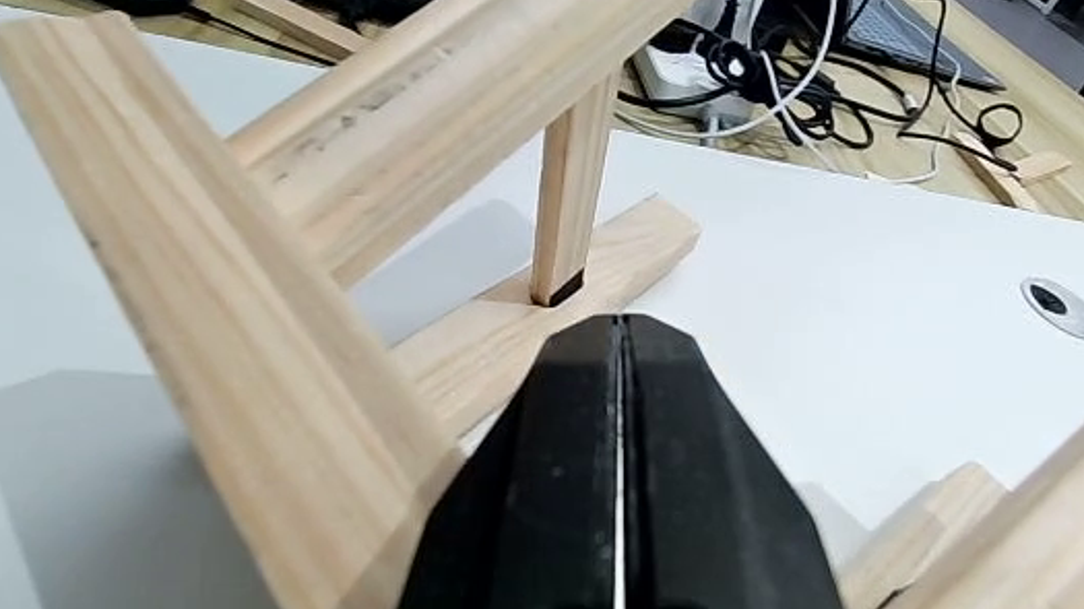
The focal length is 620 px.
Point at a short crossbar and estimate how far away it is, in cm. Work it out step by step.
Location: (572, 197)
Endpoints: (541, 179), (600, 189)
Apparent size = sqrt((600 - 541)^2 + (189 - 179)^2) = 60 px
True size: about 2.0 cm
Depth = focal length * true size / apparent size = 620 * 2.0 / 60 = 20.7 cm
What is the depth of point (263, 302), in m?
0.095
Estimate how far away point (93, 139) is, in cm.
10.4
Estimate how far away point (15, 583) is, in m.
0.160
